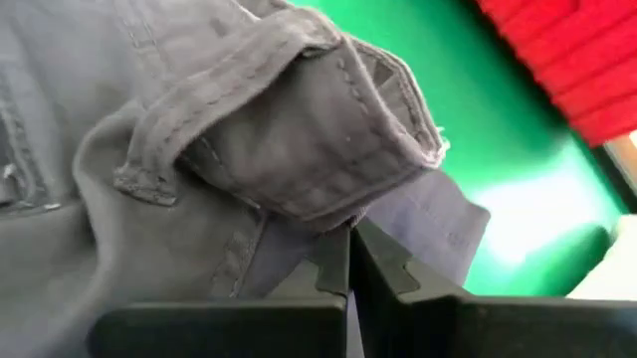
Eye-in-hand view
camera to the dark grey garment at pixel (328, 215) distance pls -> Around 10.0 centimetres.
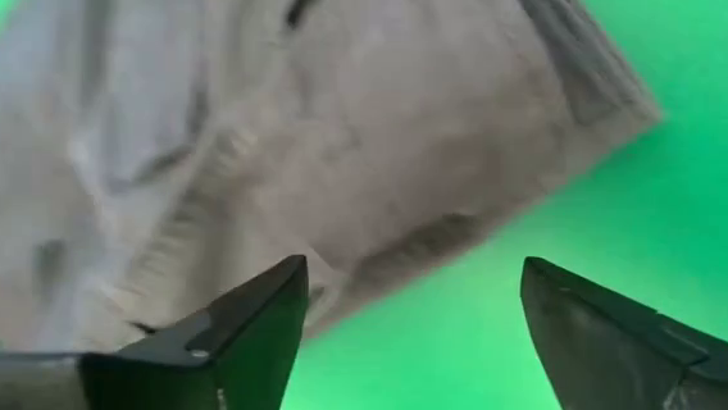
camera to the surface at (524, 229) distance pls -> Around 14.5 centimetres.
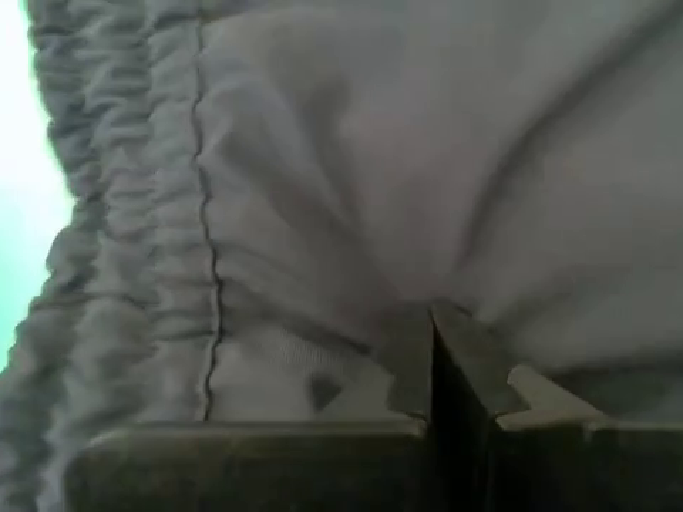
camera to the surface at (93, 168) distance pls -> Around 14.0 centimetres.
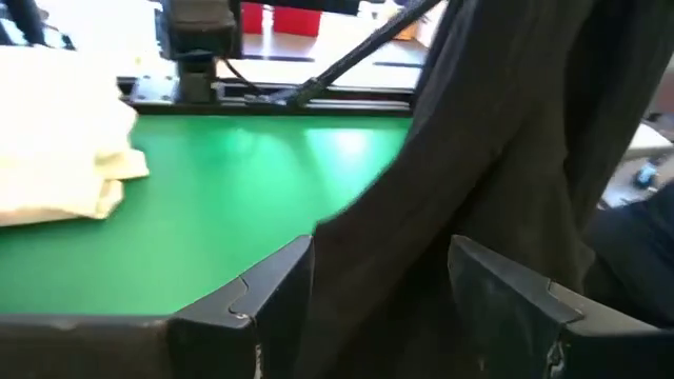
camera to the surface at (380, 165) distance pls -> Around 48.7 centimetres.
